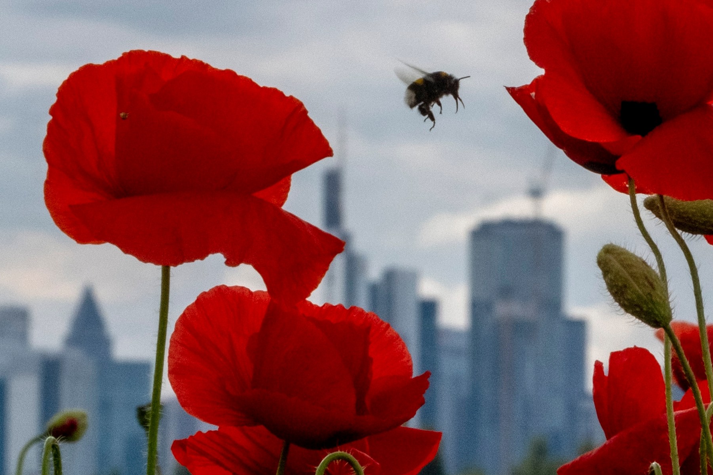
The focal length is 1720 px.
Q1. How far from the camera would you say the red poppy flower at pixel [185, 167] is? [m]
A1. Depth: 0.435 m.

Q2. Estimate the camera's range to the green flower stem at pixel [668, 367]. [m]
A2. Approximately 0.448 m.

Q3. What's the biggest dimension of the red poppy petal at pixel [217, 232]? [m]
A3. About 0.074 m.

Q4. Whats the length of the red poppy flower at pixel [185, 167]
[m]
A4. Around 0.081 m, longest side.

